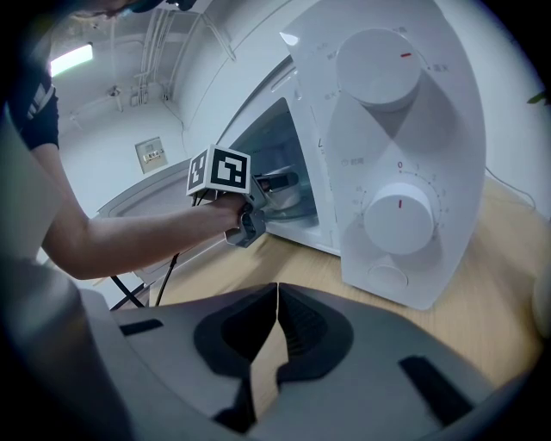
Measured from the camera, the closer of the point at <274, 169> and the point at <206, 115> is the point at <274, 169>.
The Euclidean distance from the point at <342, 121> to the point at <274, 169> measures 41.7 cm.
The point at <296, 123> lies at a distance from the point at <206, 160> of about 12.0 cm.
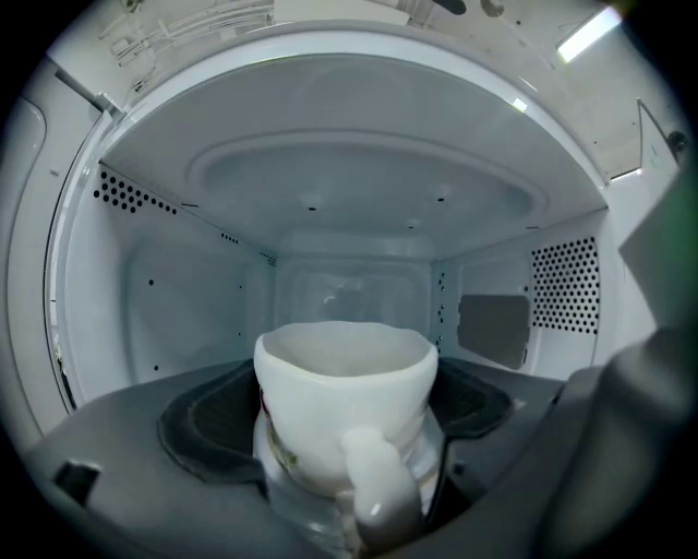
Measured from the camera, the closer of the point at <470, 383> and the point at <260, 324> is the point at <470, 383>.
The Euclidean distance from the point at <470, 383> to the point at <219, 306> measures 21.9 cm.
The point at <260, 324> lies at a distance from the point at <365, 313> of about 17.2 cm.
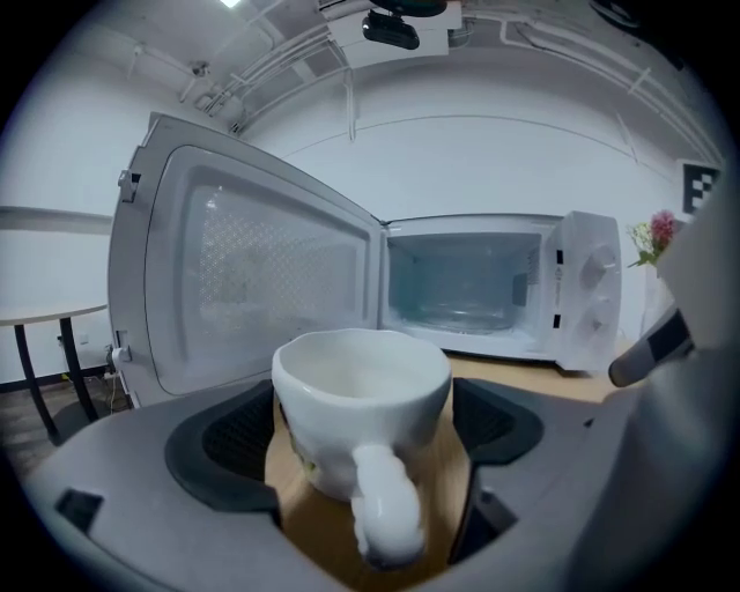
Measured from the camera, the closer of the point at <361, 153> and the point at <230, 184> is the point at <230, 184>.
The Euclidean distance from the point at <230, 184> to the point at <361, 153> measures 138.1 cm.
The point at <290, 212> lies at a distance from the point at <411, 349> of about 18.2 cm.
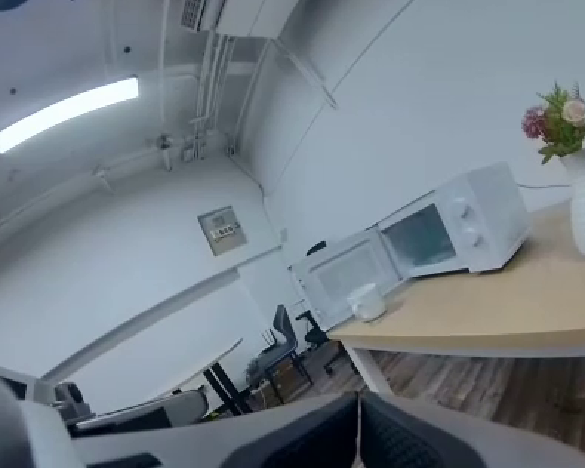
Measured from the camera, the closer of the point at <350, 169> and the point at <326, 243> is the point at <350, 169>.
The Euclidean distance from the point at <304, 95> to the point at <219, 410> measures 340.8 cm.
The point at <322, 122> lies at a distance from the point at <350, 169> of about 51.5 cm.
